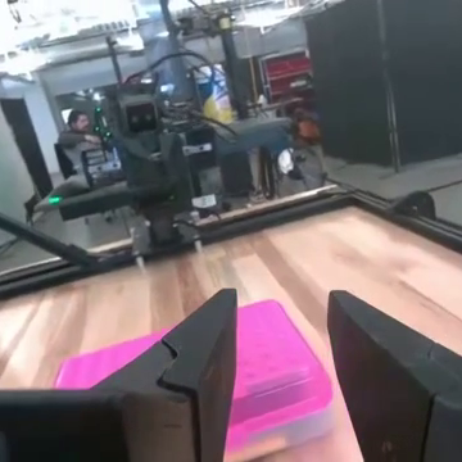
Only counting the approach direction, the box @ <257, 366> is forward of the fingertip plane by 0.158 meters.
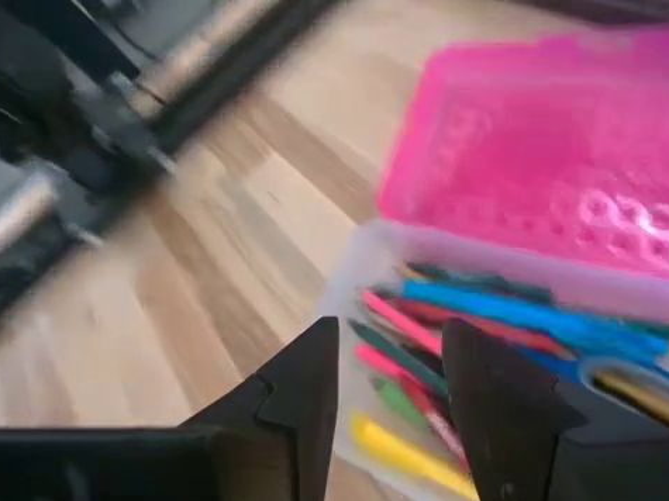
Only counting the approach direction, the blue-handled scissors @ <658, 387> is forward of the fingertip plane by 0.070 meters.
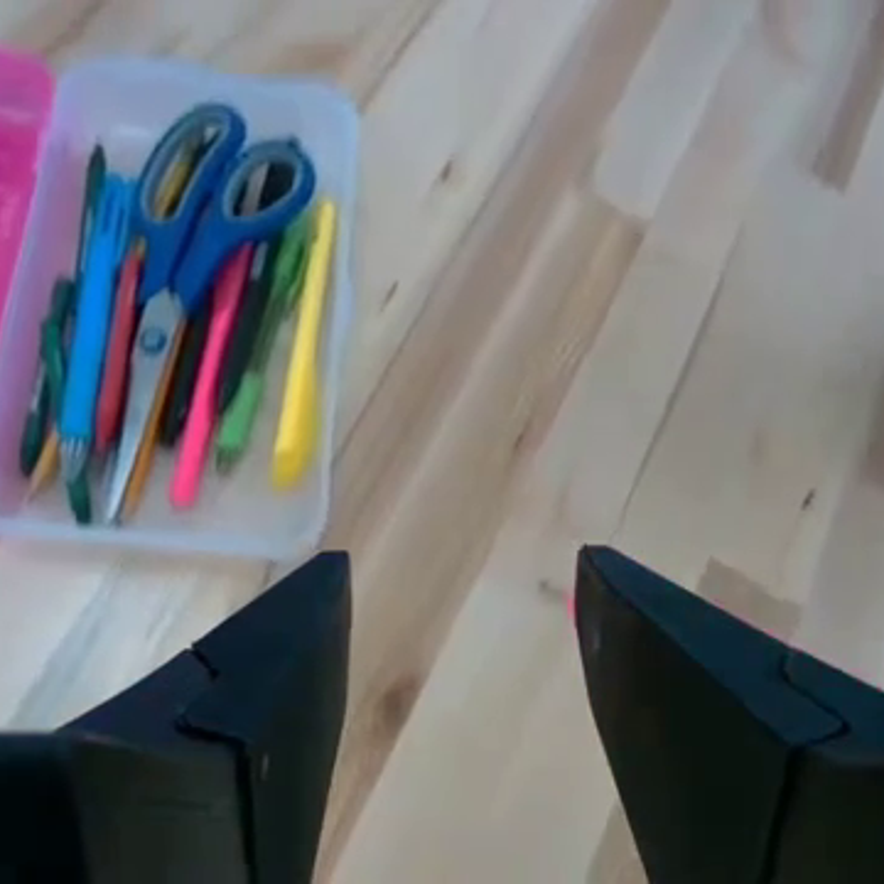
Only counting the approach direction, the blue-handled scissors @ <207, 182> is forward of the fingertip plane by 0.269 meters.
